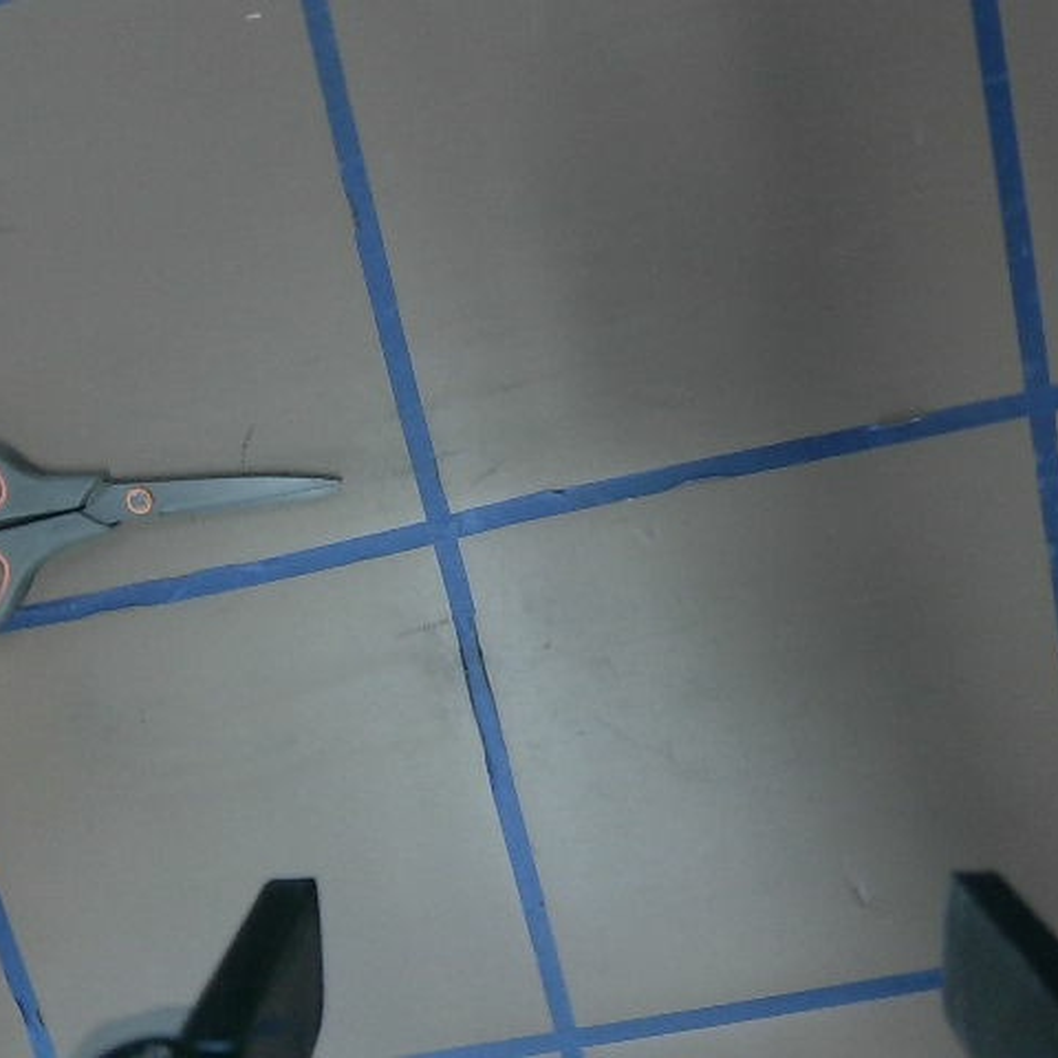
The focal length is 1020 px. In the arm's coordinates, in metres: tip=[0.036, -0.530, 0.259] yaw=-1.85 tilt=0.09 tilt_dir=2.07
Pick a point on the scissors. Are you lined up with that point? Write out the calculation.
Scissors: pixel (38, 512)
Spot straight below the gripper: (618, 563)
Error right in the picture: about -0.240 m
Error up in the picture: about 0.022 m
Picture right, in the arm's axes = (cos(yaw), sin(yaw)) = (cos(-1.85), sin(-1.85)) = (-0.276, -0.961)
Picture up, in the arm's axes = (-sin(yaw), cos(yaw)) = (0.961, -0.276)
Move = error right * picture right + error up * picture up = -0.240 * (-0.276, -0.961) + 0.022 * (0.961, -0.276) = (0.087, 0.225) m
New position = tip + move = (0.036, -0.530) + (0.087, 0.225) = (0.123, -0.305) m
Length of the move = sqrt(0.087^2 + 0.225^2) = 0.241 m
Lined up (within 0.02 m)? 0.241 >= 0.02, so no
